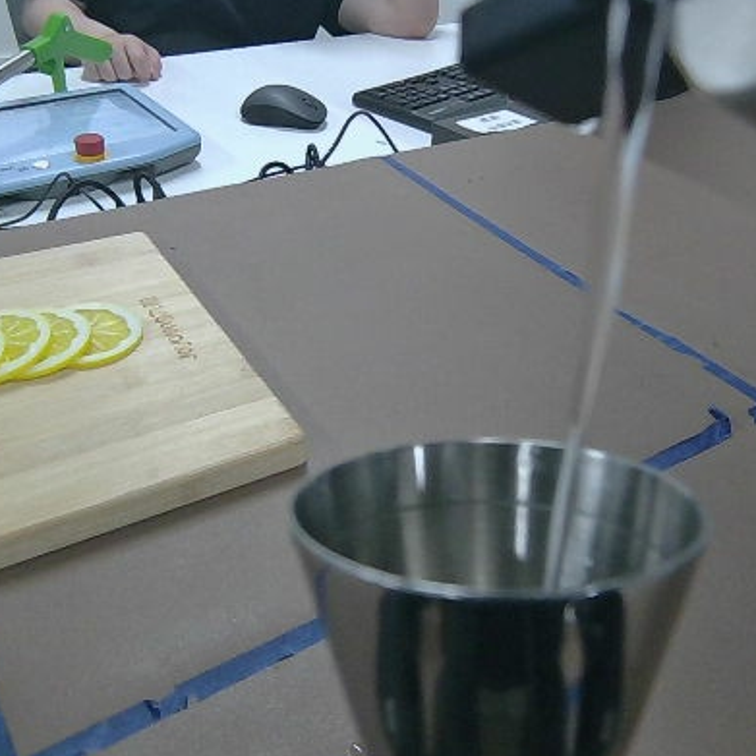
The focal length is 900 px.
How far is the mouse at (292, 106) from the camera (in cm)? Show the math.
True span ~ 10.0 cm
Edge pixels: (242, 103), (325, 109)
Span in pixels = sqrt((325 - 242)**2 + (109 - 103)**2) = 83 px
Distance = focal length * true span / span in pixels = 900 * 10.0 / 83 = 108.4 cm
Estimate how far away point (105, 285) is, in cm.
52.2
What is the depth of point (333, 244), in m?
0.620
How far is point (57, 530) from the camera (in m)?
0.366
